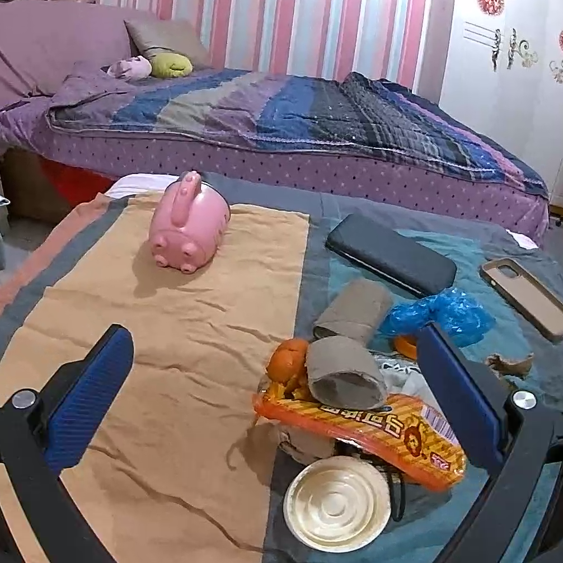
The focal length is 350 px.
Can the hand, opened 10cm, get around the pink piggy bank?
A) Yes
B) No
A
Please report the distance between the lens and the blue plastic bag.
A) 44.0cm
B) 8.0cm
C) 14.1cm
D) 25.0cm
D
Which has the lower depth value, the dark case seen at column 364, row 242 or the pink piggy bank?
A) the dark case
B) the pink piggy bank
B
